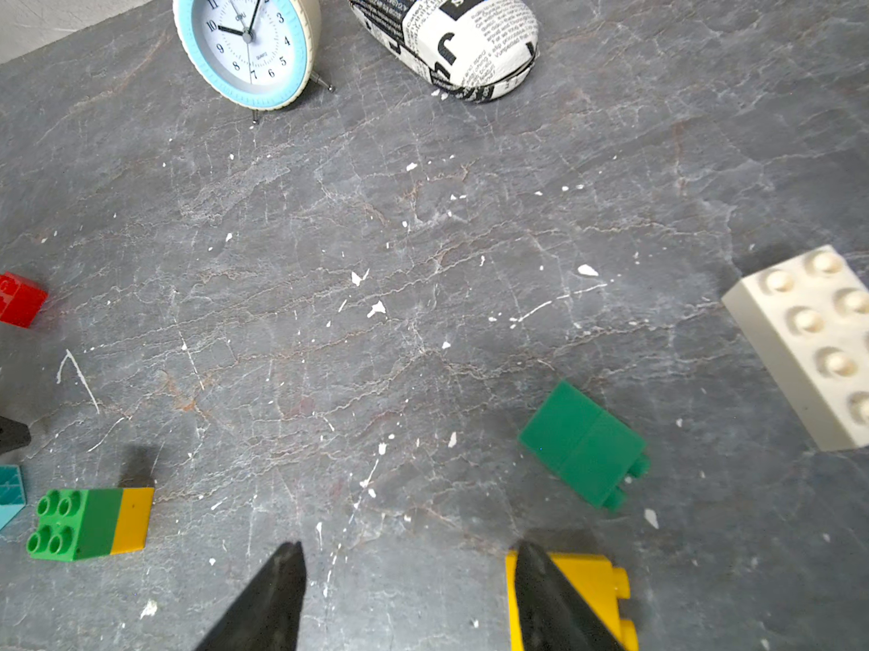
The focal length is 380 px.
Which direction, right or left, do you sweep the yellow brick seen at x=132, y=527 to get it farther from the gripper, as the camera sees it? Format: JSON

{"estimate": "left"}

A lid slides in horizontally and hides the white brick seen at x=864, y=389 only after hiding the yellow brick seen at x=132, y=527. From which side of the image does it enter: left or right? Format: JSON

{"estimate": "left"}

If an ultrasonic sensor beside the lens pinged both, which echo would return last: the yellow brick seen at x=132, y=527 or the white brick seen at x=864, y=389? Format: JSON

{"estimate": "the yellow brick"}

If the white brick seen at x=864, y=389 and the yellow brick seen at x=132, y=527 swapped places, would the white brick seen at x=864, y=389 end up farther from the camera than it is now? Format: JSON

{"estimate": "yes"}

